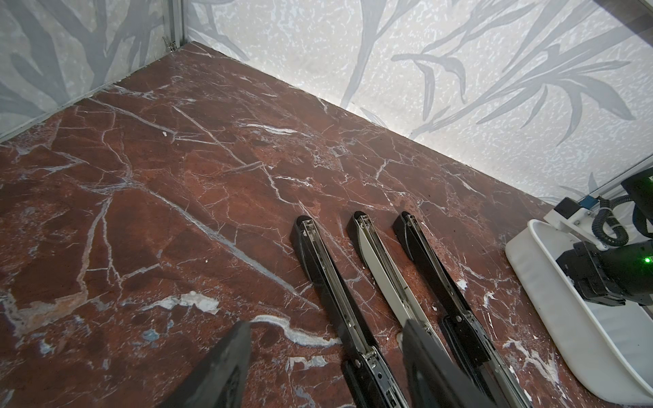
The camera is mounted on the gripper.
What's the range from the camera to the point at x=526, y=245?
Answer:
38.3 cm
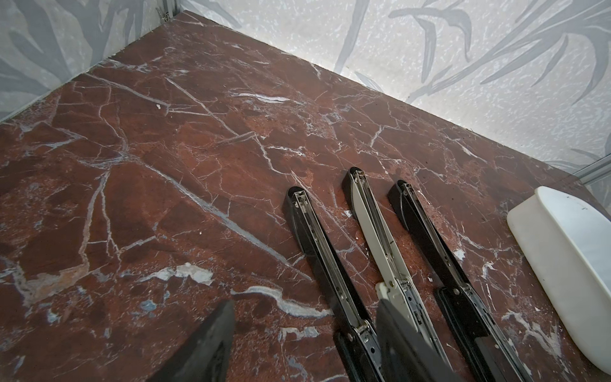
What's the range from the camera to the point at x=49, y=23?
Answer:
28.1 cm
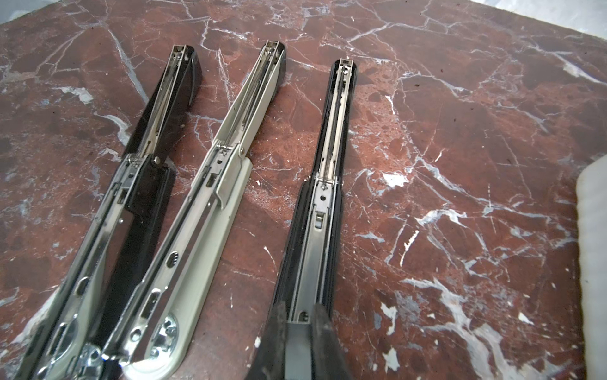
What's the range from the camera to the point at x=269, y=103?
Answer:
23.0 cm
